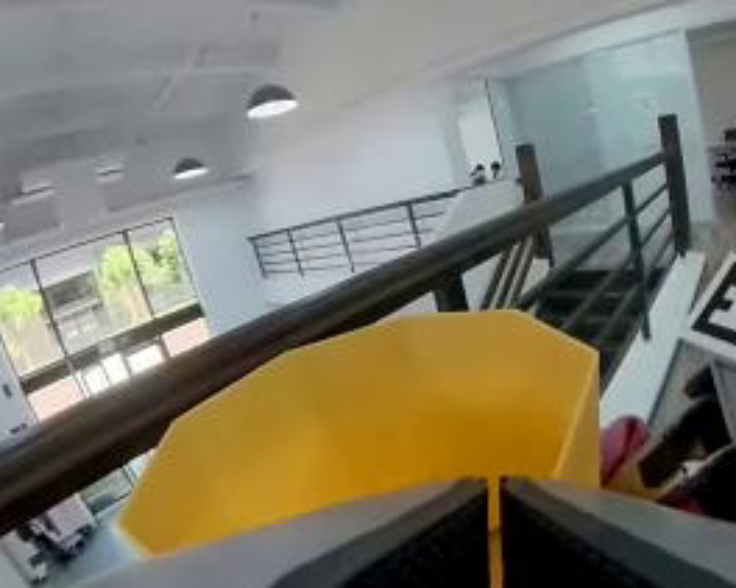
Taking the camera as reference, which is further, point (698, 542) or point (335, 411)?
point (335, 411)

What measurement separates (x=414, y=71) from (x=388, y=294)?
405.4 centimetres

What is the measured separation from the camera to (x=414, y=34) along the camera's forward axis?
3.800m

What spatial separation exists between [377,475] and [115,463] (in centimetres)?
37.7

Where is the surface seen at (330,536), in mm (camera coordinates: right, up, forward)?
(-10, -50, 83)

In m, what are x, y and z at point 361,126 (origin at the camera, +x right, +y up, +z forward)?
(-0.140, 1.998, 4.923)

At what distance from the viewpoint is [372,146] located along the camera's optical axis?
4925 millimetres

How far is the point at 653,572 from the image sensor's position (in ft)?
0.171

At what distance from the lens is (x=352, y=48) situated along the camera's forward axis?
4273 mm

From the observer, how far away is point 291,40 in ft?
15.119

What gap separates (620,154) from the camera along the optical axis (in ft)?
13.272

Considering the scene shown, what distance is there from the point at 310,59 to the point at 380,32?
103.8 cm

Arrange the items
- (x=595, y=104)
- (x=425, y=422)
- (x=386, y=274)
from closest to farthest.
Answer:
(x=425, y=422), (x=386, y=274), (x=595, y=104)

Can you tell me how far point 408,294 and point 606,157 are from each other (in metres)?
4.596

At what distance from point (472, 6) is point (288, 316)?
3.922 meters

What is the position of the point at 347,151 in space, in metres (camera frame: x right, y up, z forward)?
(-0.302, 1.757, 5.170)

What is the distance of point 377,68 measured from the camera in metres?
4.255

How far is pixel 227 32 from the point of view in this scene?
4047mm

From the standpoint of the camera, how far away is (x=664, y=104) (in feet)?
11.697

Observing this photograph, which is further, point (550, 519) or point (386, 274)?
point (386, 274)

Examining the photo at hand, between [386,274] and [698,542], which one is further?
[386,274]

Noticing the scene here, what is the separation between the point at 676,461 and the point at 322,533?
19.2 cm

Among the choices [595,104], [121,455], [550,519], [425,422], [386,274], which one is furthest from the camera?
[595,104]
